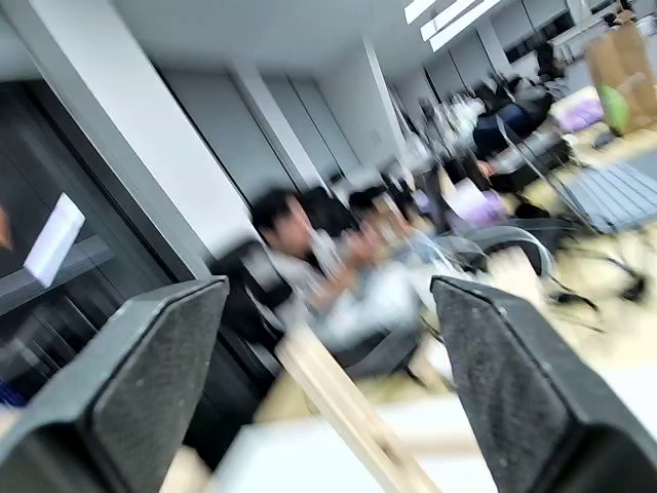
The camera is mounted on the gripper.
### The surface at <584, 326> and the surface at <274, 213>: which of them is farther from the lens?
the surface at <274, 213>

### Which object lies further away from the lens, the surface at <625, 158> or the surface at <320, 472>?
the surface at <625, 158>

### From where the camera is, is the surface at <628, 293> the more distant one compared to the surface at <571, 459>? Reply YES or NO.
YES

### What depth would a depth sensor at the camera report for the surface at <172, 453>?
roughly 7 centimeters

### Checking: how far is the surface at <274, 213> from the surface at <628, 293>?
roughly 92 centimeters

